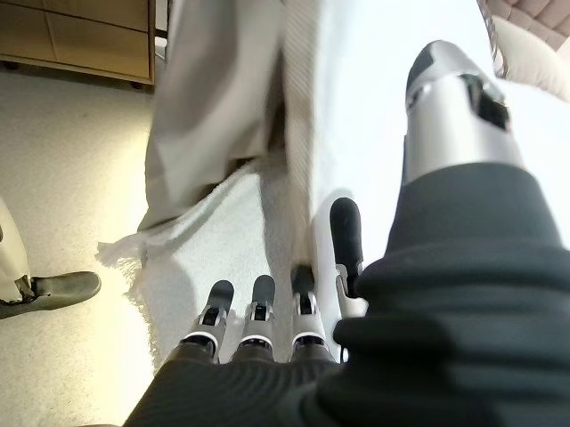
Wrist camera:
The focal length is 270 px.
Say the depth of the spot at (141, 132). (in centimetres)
Estimated at 72.3 cm.
